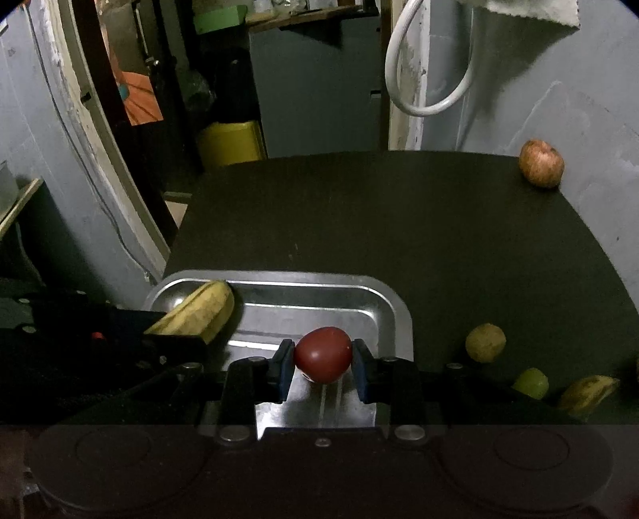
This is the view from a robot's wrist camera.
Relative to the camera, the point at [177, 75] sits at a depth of nine hundred ninety-nine millimetres.
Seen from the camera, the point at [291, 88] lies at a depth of eight hundred thirty millimetres.
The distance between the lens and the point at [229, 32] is one thousand two hundred fourteen millimetres.
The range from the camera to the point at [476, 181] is three hundred fifteen millimetres.
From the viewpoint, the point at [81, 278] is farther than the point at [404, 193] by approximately five hundred forty-one millimetres.
